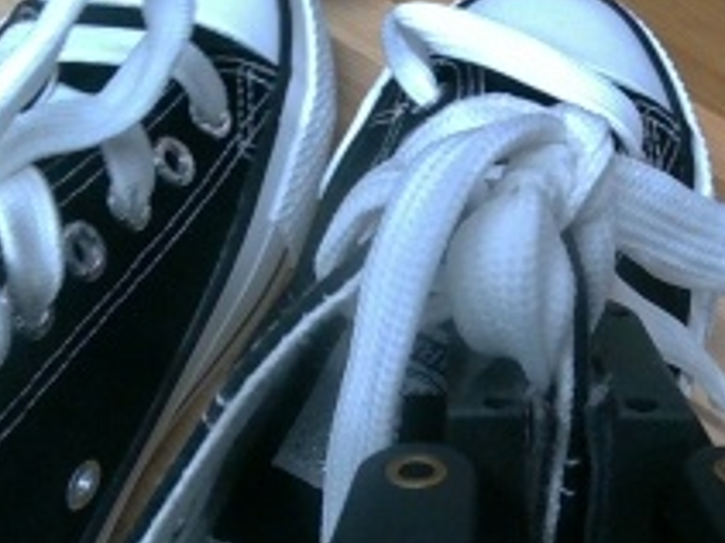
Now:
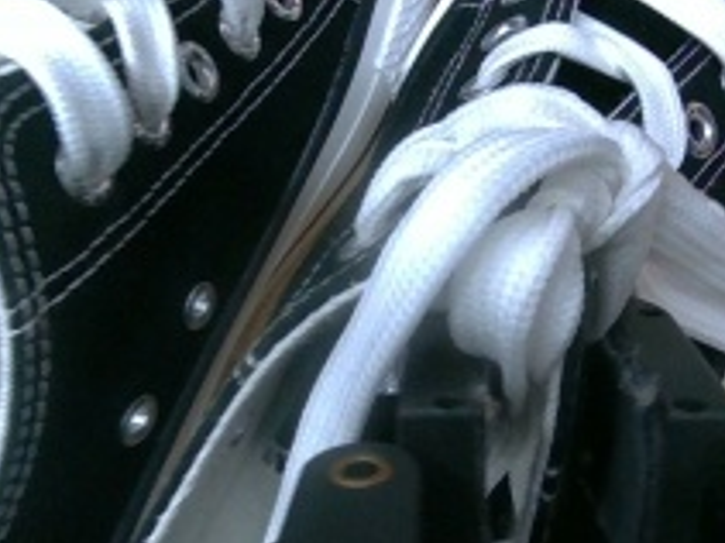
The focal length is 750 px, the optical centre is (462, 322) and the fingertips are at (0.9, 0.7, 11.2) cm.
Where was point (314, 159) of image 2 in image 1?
[208, 316]
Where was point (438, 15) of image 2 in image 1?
[337, 158]
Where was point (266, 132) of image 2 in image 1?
[156, 299]
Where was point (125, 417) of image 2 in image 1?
out of view
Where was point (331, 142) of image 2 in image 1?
[226, 296]
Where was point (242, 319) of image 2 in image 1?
[130, 488]
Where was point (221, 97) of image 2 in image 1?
[108, 273]
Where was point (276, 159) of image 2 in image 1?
[167, 324]
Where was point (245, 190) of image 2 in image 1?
[134, 360]
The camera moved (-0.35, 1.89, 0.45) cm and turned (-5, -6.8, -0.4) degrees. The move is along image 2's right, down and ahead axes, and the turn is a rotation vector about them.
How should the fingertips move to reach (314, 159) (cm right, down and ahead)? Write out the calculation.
Match in image 1: (208, 316)
Lens distortion: small
Without the rotation = (208, 316) rotated by (5, 6.8, 0.4) degrees = (303, 250)
Shift in y = 250 − 159 = 91 px
Pixels from centre = 250 − 322 = -72 px
Depth = (focal length × move down − pixels from centre × move ahead) ÷ shift = (750 × 1.89 − (-72) × 0.45) ÷ 91 = (1417.5 − (-32.4)) ÷ 91 = 1449.9 ÷ 91 = 15.9 cm
Right of the camera = (x − centre x) × depth ÷ focal length = (314 − 462) × 15.9 ÷ 750 = -3.1 cm
Down from the camera = (y − centre y) × depth ÷ focal length = (159 − 322) × 15.9 ÷ 750 = -3.5 cm
Offset = (right, down, depth) − fingertips = (-3.1, -3.5, 15.9) − (0.9, 0.7, 11.2) = (-4.0, -4.2, 4.7) cm
Would the fingertips close on that exact spot? no
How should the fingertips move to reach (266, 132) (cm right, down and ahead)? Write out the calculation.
Match in image 1: (156, 299)
Lens distortion: small
Without the rotation = (156, 299) rotated by (5, 6.8, 0.4) degrees = (254, 234)
Shift in y = 234 − 132 = 102 px
Pixels from centre = 234 − 322 = -88 px
Depth = (focal length × move down − pixels from centre × move ahead) ÷ shift = (750 × 1.89 − (-88) × 0.45) ÷ 102 = (1417.5 − (-39.6)) ÷ 102 = 1457.1 ÷ 102 = 14.3 cm
Right of the camera = (x − centre x) × depth ÷ focal length = (266 − 462) × 14.3 ÷ 750 = -3.7 cm
Down from the camera = (y − centre y) × depth ÷ focal length = (132 − 322) × 14.3 ÷ 750 = -3.6 cm
Offset = (right, down, depth) − fingertips = (-3.7, -3.6, 14.3) − (0.9, 0.7, 11.2) = (-4.6, -4.3, 3.1) cm
Would the fingertips close on that exact spot? no
